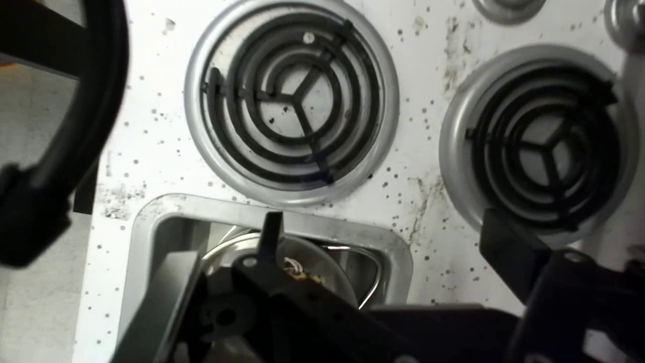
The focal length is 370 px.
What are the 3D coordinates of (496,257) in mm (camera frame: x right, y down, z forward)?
(68, 29, 144)

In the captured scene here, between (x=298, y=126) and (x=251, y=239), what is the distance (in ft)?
0.26

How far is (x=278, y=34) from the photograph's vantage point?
0.22 meters

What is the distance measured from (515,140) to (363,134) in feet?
0.33

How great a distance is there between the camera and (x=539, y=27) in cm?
24.3

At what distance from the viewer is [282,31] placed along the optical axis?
218mm

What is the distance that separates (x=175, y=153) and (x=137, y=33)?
0.242ft

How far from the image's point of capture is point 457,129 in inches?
9.24

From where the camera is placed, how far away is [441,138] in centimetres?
24.3

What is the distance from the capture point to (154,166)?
9.03 inches

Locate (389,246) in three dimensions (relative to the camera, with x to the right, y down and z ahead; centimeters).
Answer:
(4.4, 4.2, 24.1)

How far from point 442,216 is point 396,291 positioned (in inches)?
2.34

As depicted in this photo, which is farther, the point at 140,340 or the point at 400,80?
the point at 400,80

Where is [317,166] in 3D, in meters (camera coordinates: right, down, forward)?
(-0.003, -0.010, 0.231)

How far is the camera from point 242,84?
222 mm

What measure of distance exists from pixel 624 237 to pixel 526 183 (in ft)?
0.29

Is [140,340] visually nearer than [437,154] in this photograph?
Yes

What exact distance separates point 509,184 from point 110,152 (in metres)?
0.25

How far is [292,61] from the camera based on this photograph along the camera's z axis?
22.0 cm

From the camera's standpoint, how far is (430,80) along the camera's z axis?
24.0 centimetres
